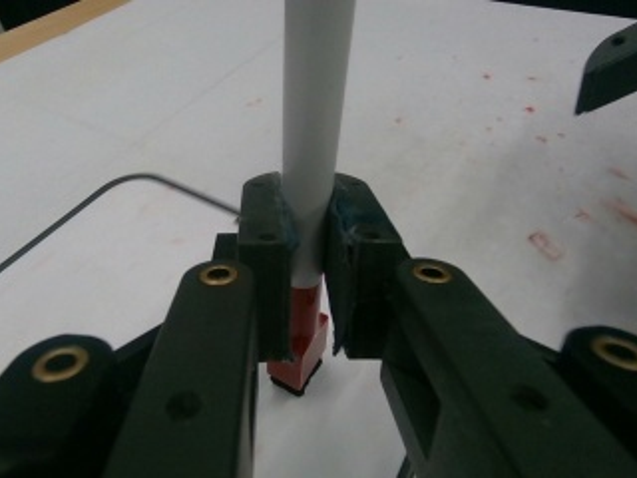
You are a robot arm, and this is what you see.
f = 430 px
Point 124,114 is at a depth of 9 in.
Along the camera's viewing axis, point 564,198 is 8 in out.
Looking through the camera, the white marker @ 315,120 is about 3 in away.
The depth of the whiteboard @ 56,299 is 6 in.
Point 339,46 and point 570,232 differ in depth, and the closer of them is point 339,46.
Between point 297,447 and point 176,146, the lens is nearest to point 297,447.
Straight-line distance, the white marker @ 315,120 to the whiteboard @ 56,299: 5 in.
Seen from the camera, point 373,277 lies at a depth of 3 in.
